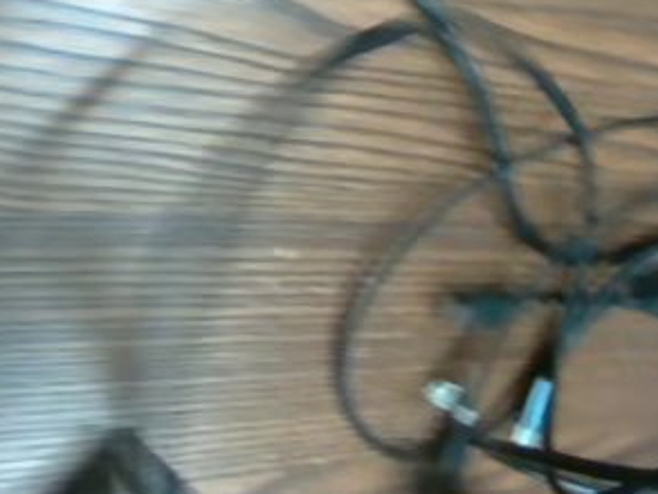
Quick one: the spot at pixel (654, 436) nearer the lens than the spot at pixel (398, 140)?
No.
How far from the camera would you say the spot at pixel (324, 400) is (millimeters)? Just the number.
258
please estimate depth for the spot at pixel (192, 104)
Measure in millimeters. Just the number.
206
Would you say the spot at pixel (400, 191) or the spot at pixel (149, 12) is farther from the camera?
spot at pixel (400, 191)
